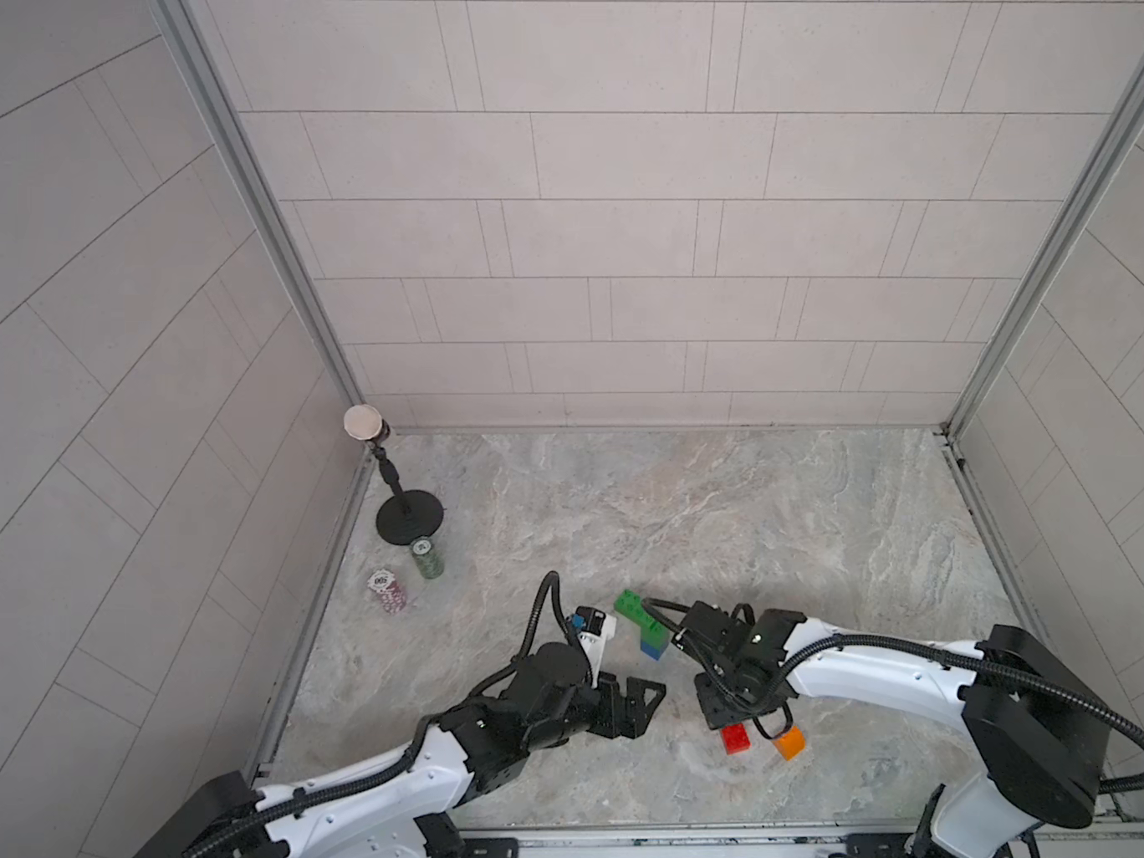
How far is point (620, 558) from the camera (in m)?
1.023
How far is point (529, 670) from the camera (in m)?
0.612
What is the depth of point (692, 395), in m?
1.187
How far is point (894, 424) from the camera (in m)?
1.229
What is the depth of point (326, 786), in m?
0.474
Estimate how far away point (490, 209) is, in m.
0.919
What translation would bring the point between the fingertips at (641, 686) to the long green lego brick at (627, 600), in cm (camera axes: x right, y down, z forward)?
-2.0, -10.0, 6.6
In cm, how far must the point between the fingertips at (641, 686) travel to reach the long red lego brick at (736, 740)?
14.8
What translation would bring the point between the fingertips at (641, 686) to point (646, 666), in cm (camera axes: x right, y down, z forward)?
0.8, 0.3, 9.6
